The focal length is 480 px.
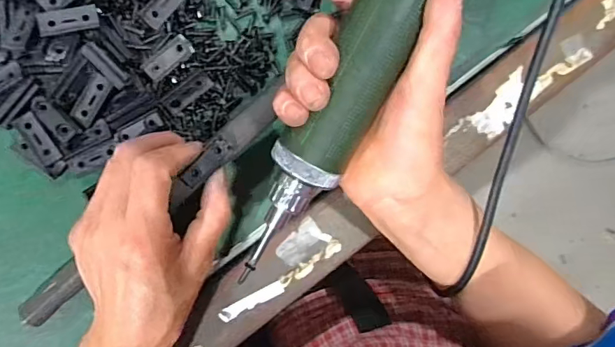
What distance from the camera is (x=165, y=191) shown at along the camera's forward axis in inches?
10.12

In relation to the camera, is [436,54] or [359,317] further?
[359,317]

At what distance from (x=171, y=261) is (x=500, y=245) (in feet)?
0.690

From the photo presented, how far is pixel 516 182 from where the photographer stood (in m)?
1.299

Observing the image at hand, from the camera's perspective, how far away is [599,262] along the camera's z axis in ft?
4.431

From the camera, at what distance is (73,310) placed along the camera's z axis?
1.083ft

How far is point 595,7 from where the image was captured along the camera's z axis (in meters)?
0.363

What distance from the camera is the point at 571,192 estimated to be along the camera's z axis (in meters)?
1.331

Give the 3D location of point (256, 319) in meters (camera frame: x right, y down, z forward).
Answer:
(-0.036, 0.103, 0.337)

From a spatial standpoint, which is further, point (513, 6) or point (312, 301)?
point (312, 301)

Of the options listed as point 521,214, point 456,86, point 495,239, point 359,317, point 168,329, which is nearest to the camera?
point 168,329

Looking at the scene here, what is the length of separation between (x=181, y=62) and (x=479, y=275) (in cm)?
24.5

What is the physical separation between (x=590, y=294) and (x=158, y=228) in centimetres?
145.0

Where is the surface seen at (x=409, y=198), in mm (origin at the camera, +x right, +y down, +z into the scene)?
(58, 14, 270)

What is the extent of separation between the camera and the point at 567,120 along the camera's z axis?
1293 mm

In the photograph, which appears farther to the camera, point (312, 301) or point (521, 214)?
point (521, 214)

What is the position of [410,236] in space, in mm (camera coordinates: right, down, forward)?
(64, 39, 295)

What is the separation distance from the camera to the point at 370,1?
0.240 metres

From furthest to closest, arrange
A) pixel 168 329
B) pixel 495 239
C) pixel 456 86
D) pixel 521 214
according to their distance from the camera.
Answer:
1. pixel 521 214
2. pixel 456 86
3. pixel 495 239
4. pixel 168 329

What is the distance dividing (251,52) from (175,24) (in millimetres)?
53

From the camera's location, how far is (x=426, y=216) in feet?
0.919

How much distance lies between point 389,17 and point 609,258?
142.3cm

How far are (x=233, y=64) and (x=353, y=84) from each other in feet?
0.386
